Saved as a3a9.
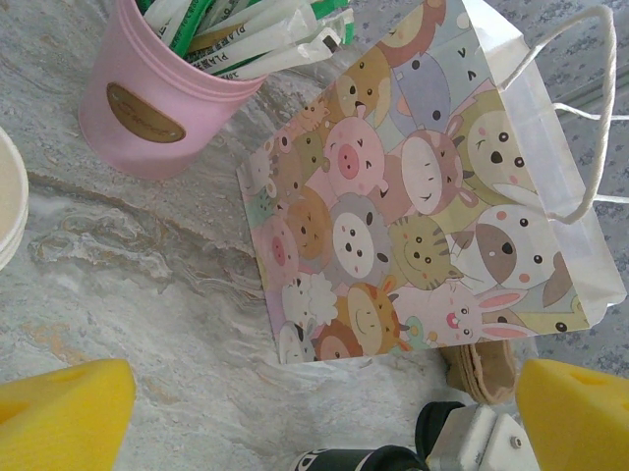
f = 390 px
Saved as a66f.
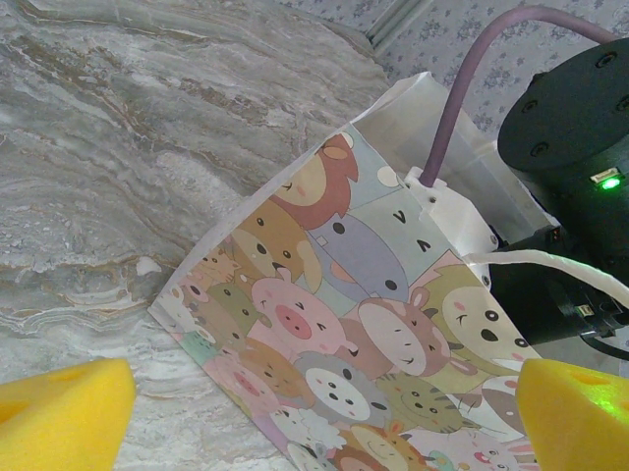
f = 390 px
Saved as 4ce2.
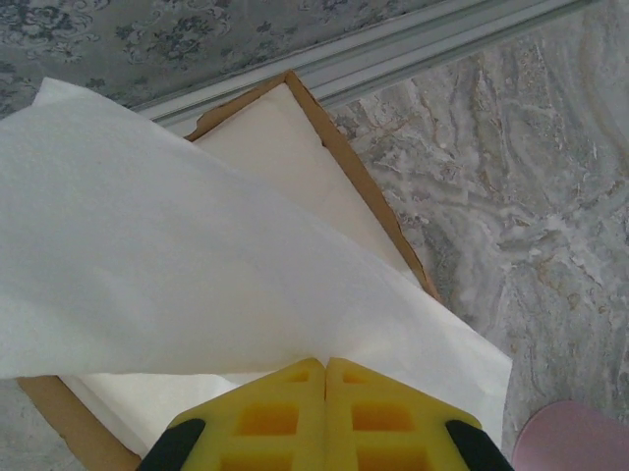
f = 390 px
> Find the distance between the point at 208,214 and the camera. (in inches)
approximately 4.6 inches
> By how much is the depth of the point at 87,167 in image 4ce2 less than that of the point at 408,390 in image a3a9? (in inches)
14.8 inches
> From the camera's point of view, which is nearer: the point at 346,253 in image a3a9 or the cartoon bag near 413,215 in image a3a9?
the cartoon bag near 413,215 in image a3a9
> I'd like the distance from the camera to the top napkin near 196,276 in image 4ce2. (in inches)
approximately 4.4 inches
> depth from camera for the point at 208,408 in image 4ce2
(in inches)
approximately 2.6 inches
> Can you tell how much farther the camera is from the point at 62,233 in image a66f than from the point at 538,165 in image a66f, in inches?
approximately 7.2 inches
